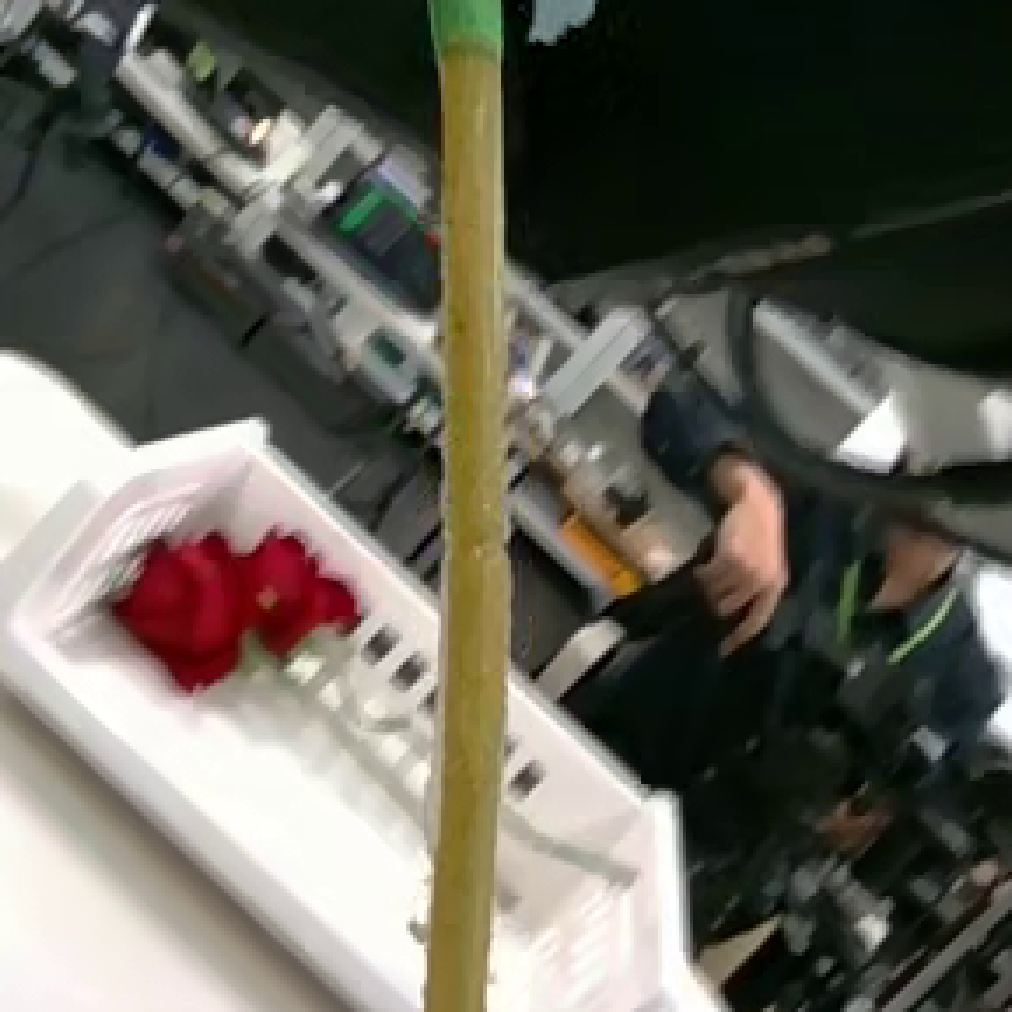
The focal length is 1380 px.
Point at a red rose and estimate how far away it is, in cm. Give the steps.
Location: (194, 614)
Edge pixels: (147, 557), (239, 649)
Size in pixels = sqrt((239 - 147)^2 + (649 - 557)^2) = 130 px
Actual size: about 7.2 cm
Distance = focal length * actual size / size in pixels = 1380 * 7.2 / 130 = 76.4 cm
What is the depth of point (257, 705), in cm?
81.7
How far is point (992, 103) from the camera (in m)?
0.143
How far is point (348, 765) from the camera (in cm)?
84.1
